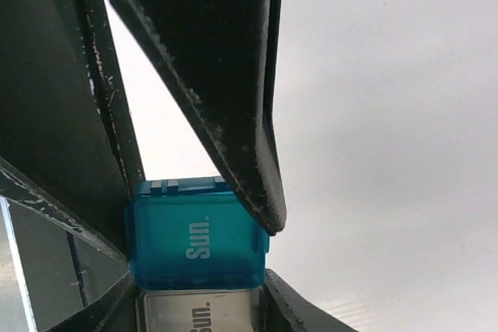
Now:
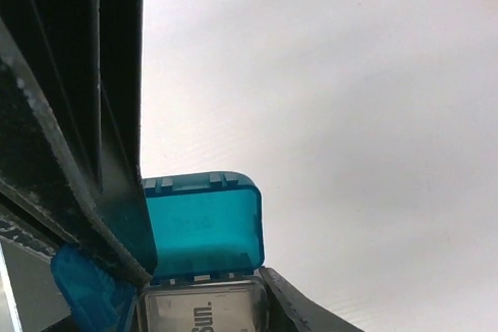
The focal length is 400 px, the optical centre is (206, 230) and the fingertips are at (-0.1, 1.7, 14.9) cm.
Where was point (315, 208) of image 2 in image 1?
[326, 205]
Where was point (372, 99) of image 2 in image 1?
[391, 99]
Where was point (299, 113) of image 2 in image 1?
[316, 113]
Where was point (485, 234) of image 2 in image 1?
[493, 235]
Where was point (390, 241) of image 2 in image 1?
[398, 239]
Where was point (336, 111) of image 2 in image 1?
[353, 111]
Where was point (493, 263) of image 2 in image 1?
out of view
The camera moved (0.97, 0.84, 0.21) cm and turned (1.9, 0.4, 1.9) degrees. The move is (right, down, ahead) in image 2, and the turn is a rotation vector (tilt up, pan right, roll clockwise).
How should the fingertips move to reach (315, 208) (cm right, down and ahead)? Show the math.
Same point in image 1: (326, 205)
Lens distortion: too large to triangulate
Estimated depth ≈ 32.9 cm
Right of the camera = (x - centre x) × depth / focal length = (315 - 206) × 32.9 / 400 = 9.0 cm
Down from the camera = (y - centre y) × depth / focal length = (208 - 230) × 32.9 / 400 = -1.8 cm
Offset = (right, down, depth) - fingertips = (9.0, -1.8, 32.9) - (-0.1, 1.7, 14.9) = (9.1, -3.5, 18.0) cm
Between the fingers? no
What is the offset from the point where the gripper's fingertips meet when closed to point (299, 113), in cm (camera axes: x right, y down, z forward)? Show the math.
Same point in image 1: (316, 113)
Lens distortion: small
Corrected for the turn = (316, 113) rotated by (-1.9, -0.4, -1.9) degrees = (308, 124)
Shift in y = 124 - 113 = 11 px
Pixels from centre = 124 - 230 = -106 px
Depth = (focal length × move down - pixels from centre × move ahead) / shift = (400 × 0.84 - (-106) × 0.21) / 11 = (336 - (-22.26)) / 11 = 358.26 / 11 = 32.6 cm
Right of the camera = (x - centre x) × depth / focal length = (299 - 206) × 32.6 / 400 = 7.6 cm
Down from the camera = (y - centre y) × depth / focal length = (113 - 230) × 32.6 / 400 = -9.5 cm
Offset = (right, down, depth) - fingertips = (7.6, -9.5, 32.6) - (-0.1, 1.7, 14.9) = (7.7, -11.2, 17.7) cm
Between the fingers? no
